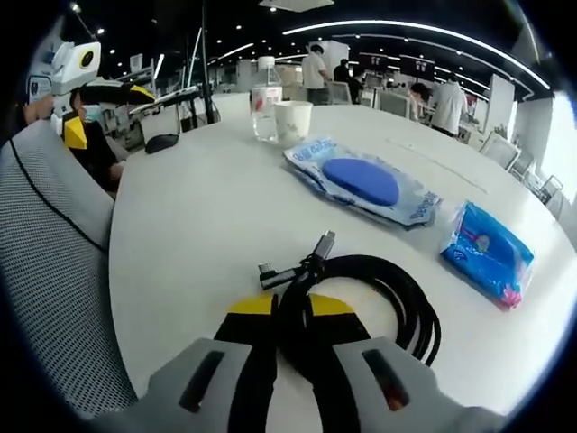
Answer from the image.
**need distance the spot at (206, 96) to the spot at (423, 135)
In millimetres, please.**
approximately 897 millimetres

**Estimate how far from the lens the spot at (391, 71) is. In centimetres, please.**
approximately 222.1 centimetres

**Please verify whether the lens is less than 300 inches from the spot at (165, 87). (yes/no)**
yes

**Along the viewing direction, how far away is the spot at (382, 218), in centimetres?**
approximately 17.5 centimetres

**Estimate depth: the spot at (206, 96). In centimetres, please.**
approximately 66.8 centimetres

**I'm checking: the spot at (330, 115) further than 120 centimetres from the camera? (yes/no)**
no

